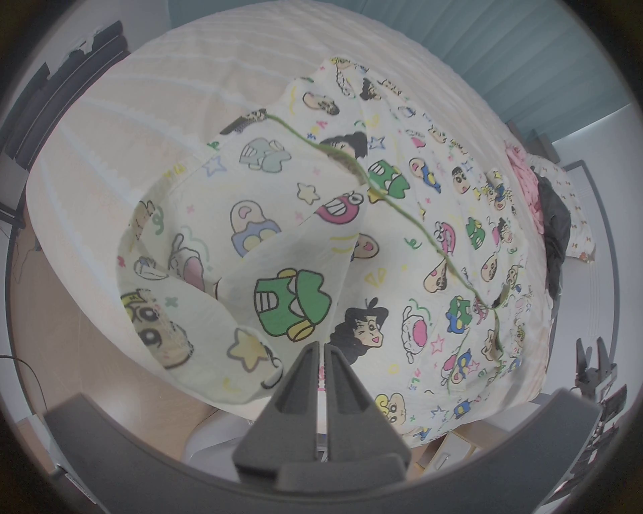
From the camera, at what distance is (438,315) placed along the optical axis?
164mm

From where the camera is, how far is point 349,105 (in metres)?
0.171

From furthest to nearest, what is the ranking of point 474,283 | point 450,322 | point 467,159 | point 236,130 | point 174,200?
point 467,159
point 474,283
point 450,322
point 236,130
point 174,200

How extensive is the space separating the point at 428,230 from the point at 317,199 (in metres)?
0.128

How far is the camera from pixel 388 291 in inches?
5.95

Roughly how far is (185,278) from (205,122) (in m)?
0.159

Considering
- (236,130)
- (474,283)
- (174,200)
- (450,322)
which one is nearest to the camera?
(174,200)

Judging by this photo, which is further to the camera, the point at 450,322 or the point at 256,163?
the point at 450,322

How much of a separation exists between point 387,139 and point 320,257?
0.564ft

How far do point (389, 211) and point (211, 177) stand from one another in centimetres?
16.5

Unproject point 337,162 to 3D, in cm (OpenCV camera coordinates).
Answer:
(1.6, -9.0, 15.4)

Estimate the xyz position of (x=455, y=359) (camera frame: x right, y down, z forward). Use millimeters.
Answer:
(173, 131, 167)

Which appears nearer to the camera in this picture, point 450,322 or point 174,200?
point 174,200

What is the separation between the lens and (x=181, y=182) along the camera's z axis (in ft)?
0.387

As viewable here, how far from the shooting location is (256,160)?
0.454 feet

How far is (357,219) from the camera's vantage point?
0.128m

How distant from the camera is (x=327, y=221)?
0.396 feet

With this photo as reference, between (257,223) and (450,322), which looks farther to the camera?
(450,322)

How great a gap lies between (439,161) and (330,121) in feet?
0.574

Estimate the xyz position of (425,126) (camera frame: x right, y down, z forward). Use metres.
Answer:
(0.173, -0.216, 0.216)

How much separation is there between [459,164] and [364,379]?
0.343 m

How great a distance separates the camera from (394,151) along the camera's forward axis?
0.175m

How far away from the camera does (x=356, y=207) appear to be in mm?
133
